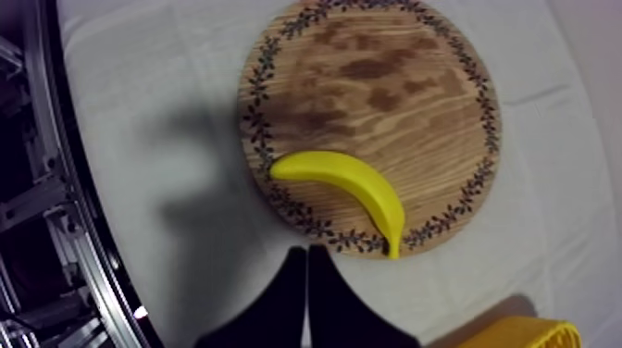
From this vantage point, how far off is the spot at [278, 96]?

348 millimetres

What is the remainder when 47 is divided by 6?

The remainder is 5.

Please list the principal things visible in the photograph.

Banana, round wooden board, white cloth, yellow object, dark gripper fingers, metal framework.

camera to the board located at [389, 84] distance pls

377 millimetres

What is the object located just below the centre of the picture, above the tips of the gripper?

It is a yellow banana, possibly an artificial one.

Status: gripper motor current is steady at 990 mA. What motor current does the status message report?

The reported gripper motor current is 990 mA.

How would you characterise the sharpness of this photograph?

Soft and slightly blurred.

